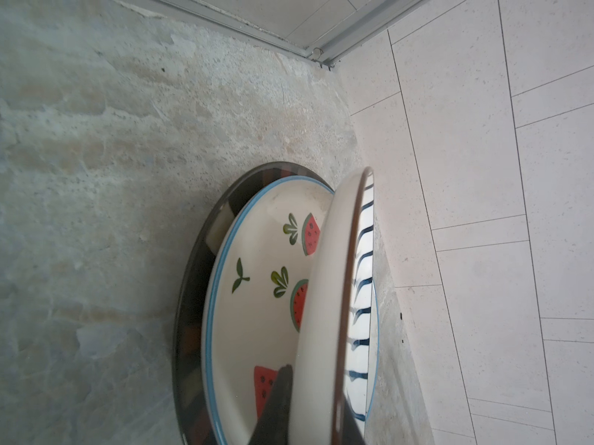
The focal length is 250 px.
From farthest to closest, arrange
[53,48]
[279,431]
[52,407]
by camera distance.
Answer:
[53,48] > [52,407] > [279,431]

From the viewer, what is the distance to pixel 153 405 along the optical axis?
11.4 cm

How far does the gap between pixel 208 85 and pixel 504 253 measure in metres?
0.463

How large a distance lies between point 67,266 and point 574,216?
527mm

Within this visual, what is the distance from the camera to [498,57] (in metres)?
0.335

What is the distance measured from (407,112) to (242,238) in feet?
1.235

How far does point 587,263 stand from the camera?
337 millimetres

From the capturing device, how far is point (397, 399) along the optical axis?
1.107 ft

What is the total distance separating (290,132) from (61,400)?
226 millimetres

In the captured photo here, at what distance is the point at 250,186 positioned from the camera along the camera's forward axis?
0.504 feet

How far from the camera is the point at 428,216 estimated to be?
0.430m

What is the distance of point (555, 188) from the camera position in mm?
337

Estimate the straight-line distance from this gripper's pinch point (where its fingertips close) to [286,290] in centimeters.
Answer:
8.5

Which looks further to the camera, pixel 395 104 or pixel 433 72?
pixel 395 104

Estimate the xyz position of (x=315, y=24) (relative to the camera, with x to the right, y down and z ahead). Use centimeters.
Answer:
(2.1, -21.3, 29.6)

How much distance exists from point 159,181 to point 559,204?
1.585ft

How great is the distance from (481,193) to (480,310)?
196 mm

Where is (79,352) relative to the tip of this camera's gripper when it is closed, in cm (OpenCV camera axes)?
(-8.9, -0.6, 0.6)

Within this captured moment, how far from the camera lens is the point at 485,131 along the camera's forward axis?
363mm

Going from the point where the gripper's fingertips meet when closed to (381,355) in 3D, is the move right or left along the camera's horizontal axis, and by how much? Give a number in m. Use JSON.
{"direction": "right", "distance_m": 0.109}

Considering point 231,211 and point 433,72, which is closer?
point 231,211

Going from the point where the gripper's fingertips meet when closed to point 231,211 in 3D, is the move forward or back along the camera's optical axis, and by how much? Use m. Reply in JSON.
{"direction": "forward", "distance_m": 0.045}

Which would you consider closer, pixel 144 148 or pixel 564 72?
pixel 144 148

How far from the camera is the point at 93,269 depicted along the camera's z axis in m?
0.107

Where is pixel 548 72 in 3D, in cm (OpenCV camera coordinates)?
(31.8, -17.7, 31.6)

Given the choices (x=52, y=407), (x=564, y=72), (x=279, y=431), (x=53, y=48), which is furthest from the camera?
(x=564, y=72)

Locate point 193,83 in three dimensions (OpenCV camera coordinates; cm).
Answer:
(-6.7, -8.4, 16.7)
